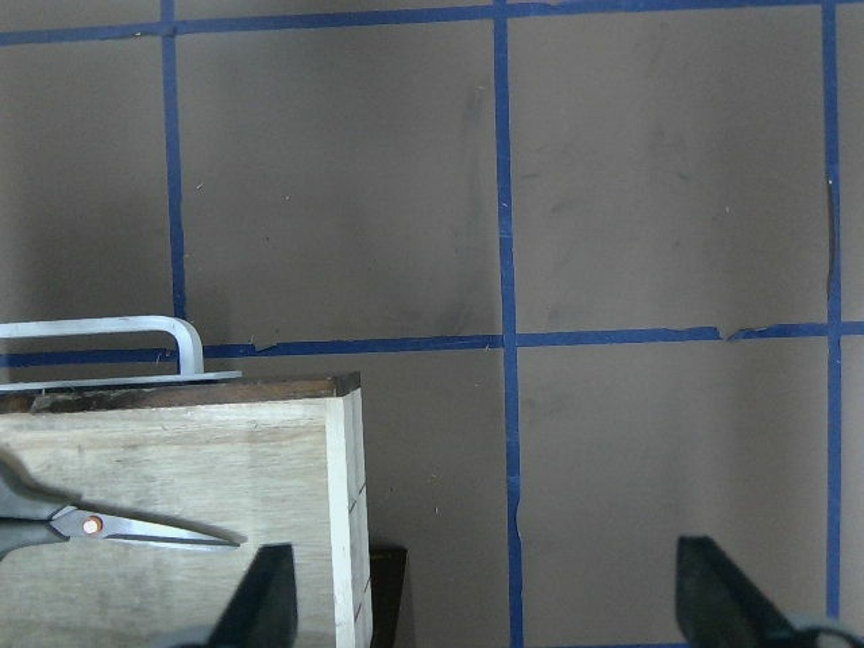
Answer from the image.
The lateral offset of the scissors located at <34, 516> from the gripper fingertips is 23.3 cm left.
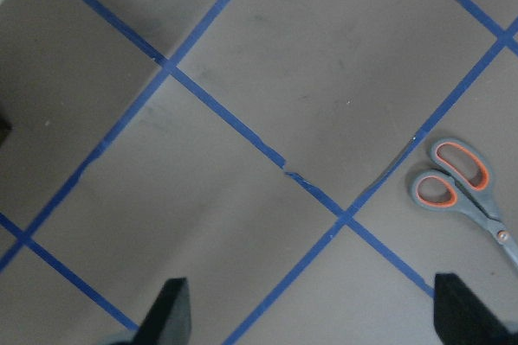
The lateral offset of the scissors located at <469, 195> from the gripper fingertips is 17.9 cm right.
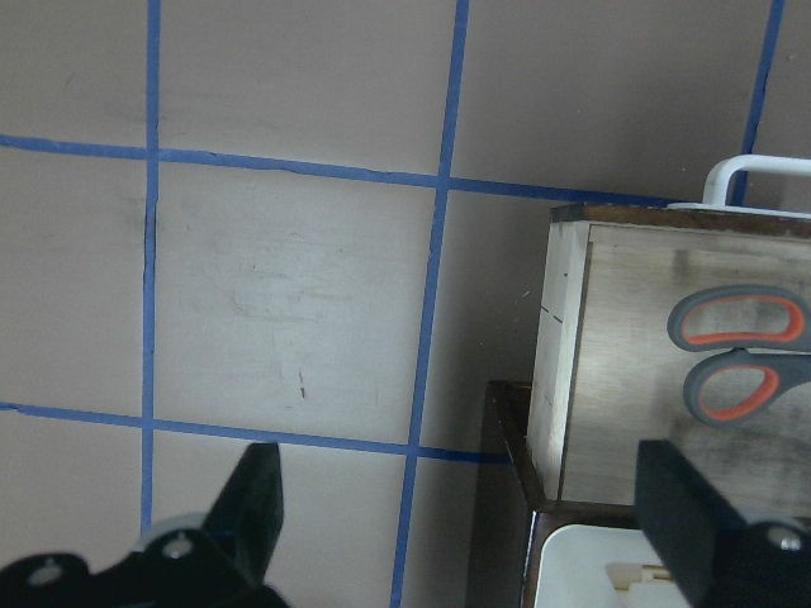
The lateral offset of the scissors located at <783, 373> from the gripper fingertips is 21.9 cm right.
